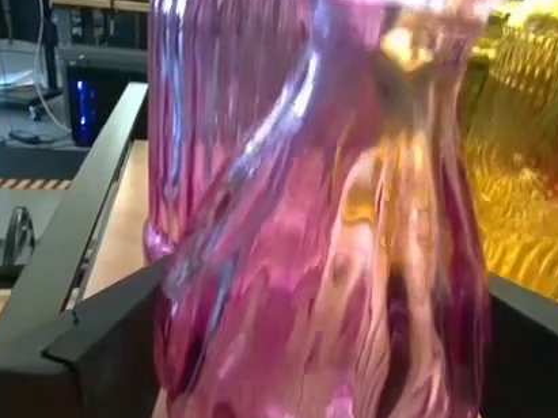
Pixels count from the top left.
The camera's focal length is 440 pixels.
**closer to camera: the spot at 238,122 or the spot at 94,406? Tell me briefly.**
The closer one is the spot at 94,406.

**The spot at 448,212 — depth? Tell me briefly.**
It's 7.1 cm away.

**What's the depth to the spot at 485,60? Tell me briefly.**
Looks like 17.4 cm.

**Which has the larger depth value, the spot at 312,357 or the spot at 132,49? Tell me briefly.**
Probably the spot at 132,49.

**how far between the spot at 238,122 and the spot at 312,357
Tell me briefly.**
It's about 6.1 cm.

